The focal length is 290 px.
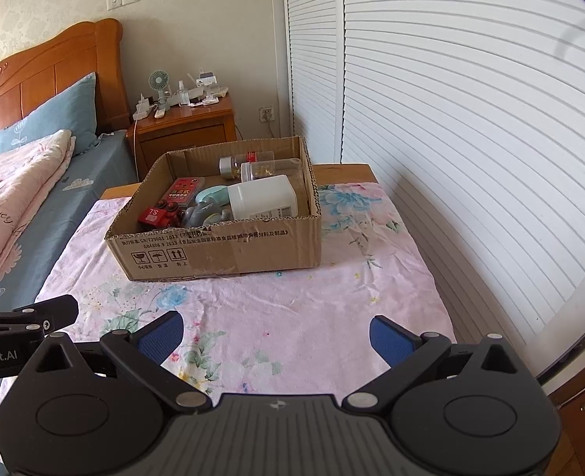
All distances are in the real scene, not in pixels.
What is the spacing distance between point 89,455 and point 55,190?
110.8 cm

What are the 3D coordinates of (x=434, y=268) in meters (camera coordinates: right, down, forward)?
(0.286, 0.059, 0.532)

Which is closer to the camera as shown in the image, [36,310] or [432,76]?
[36,310]

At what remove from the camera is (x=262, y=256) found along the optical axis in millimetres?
326

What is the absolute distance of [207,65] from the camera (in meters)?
1.293

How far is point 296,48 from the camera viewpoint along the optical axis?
1.172m

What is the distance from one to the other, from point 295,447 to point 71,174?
1.195m

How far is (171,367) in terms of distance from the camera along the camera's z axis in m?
0.254

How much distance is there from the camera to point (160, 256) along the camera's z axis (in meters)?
0.315

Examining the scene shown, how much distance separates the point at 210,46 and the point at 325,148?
85.0 centimetres

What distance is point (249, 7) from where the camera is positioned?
114.4 cm

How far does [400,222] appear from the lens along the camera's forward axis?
0.416 meters

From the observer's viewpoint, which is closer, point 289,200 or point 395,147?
point 289,200

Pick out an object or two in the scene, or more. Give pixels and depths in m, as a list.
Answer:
- wooden nightstand (186, 129): 1.117 m
- red flat pack (184, 189): 0.461 m
- white plastic jar (264, 196): 0.367 m
- pink floral cloth (287, 308): 0.309 m
- cardboard box (225, 253): 0.319 m
- teal round case (210, 193): 0.414 m

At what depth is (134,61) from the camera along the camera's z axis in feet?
3.737

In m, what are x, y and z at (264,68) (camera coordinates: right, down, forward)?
(-0.143, -0.927, 1.390)

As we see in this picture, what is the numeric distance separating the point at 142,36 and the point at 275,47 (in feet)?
2.349

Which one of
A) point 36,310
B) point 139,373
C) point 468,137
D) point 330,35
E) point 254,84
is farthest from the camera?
point 254,84
